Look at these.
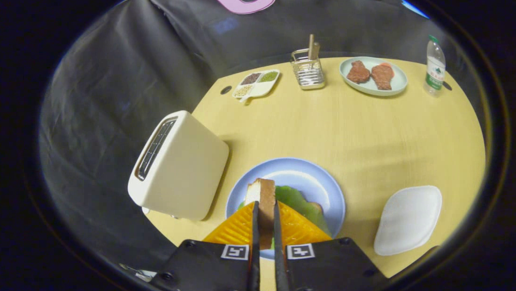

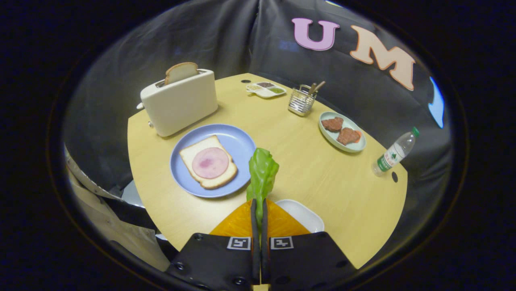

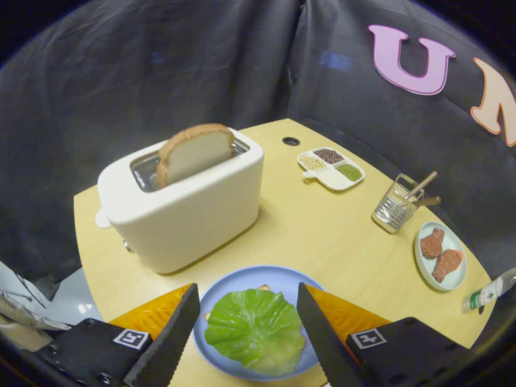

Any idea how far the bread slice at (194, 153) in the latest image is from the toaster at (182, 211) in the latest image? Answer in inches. 2.8
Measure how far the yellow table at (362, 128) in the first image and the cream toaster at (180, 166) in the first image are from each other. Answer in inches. 14.0
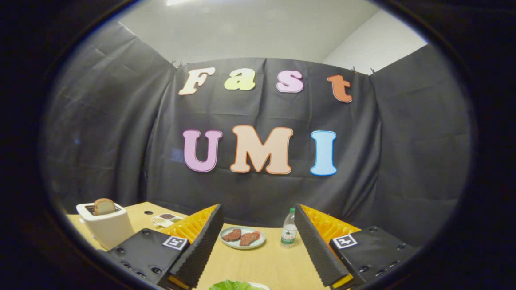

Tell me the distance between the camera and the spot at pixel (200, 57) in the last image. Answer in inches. 69.0
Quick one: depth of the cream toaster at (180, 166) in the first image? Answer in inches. 9.6
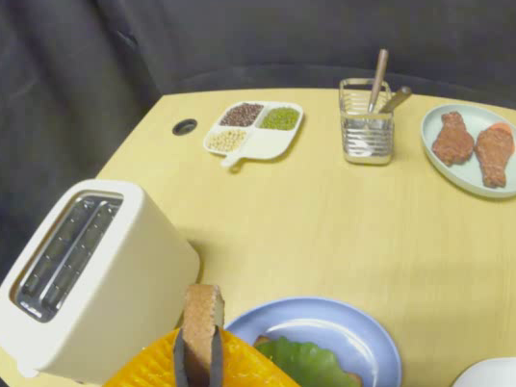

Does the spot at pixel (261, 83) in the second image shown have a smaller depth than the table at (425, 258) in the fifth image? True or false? false
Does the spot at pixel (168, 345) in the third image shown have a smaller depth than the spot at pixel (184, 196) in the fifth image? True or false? true
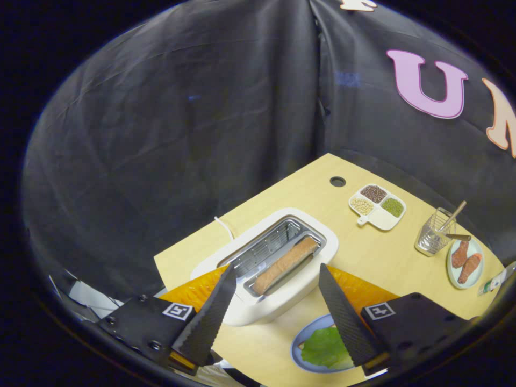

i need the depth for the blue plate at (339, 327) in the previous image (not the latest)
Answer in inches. 11.4
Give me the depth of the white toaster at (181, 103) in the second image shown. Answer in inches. 11.0
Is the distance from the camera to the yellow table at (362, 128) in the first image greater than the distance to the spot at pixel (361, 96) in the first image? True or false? false
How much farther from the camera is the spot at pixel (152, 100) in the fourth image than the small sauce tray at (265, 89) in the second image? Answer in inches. 14.8
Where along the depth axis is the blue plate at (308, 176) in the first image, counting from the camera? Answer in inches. 9.8
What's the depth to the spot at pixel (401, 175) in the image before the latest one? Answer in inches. 16.7
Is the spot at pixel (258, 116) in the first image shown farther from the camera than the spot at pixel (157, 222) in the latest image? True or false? false
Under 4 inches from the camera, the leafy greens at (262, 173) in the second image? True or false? false
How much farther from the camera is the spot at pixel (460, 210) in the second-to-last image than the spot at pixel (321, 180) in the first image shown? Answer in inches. 5.0
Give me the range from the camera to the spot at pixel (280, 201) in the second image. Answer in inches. 9.7
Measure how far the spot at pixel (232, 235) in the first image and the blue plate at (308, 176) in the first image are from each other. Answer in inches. 7.7
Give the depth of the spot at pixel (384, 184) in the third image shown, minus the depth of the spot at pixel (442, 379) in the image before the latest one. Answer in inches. 11.0
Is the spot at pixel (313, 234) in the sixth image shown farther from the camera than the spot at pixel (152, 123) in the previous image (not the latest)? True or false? false
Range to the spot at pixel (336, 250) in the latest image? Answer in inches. 8.2
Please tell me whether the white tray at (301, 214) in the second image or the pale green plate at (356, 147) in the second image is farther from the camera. pale green plate
